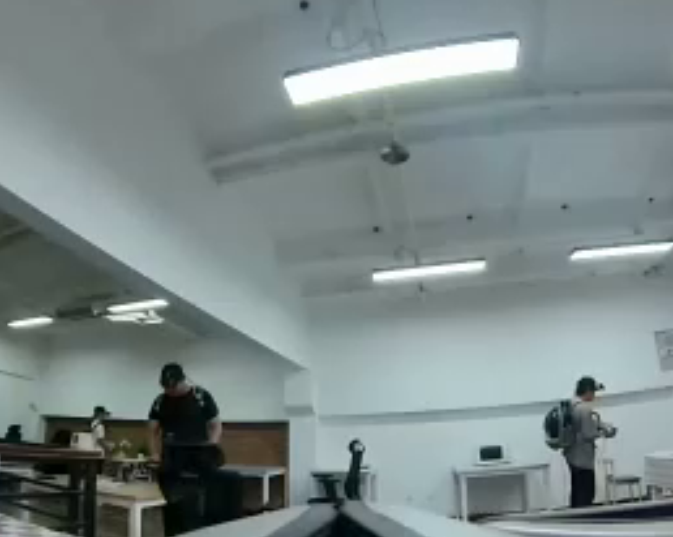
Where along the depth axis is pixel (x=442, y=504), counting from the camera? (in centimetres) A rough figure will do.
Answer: Estimated at 435 cm.
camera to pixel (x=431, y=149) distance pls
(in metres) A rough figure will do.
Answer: Roughly 3.41 m from the viewpoint.
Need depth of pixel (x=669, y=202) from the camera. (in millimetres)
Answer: The depth is 3870 mm.
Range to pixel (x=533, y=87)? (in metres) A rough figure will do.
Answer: Maybe 2.83 m.
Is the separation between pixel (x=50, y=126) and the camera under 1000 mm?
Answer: No.
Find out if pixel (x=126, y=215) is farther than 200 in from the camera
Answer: No.
